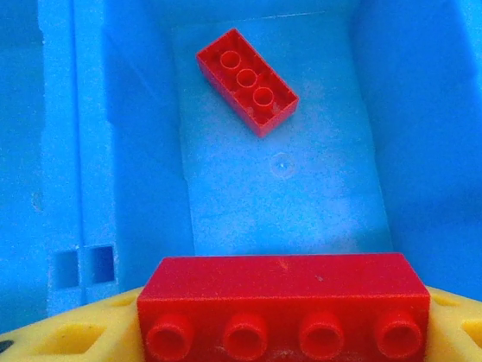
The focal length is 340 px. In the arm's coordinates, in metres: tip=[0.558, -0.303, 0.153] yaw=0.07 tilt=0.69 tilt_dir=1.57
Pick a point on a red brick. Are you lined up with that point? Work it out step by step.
Red brick: pixel (283, 302)
Where the gripper would land, going straight down: (281, 306)
Offset right in the picture ≈ -0.001 m
Offset up in the picture ≈ 0.003 m
Picture right, in the arm's axes = (cos(yaw), sin(yaw)) = (cos(0.07), sin(0.07)) = (0.998, 0.070)
Picture up, in the arm's axes = (-sin(yaw), cos(yaw)) = (-0.070, 0.998)
Move = offset right × picture right + offset up × picture up = -0.001 × (0.998, 0.070) + 0.003 × (-0.070, 0.998) = (-0.001, 0.003) m
Target = tip + move = (0.558, -0.303) + (-0.001, 0.003) = (0.557, -0.300) m
Length of the move = √((-0.001)² + 0.003²) = 0.003 m
Lined up (within 0.02 m)? 0.003 < 0.02, so yes
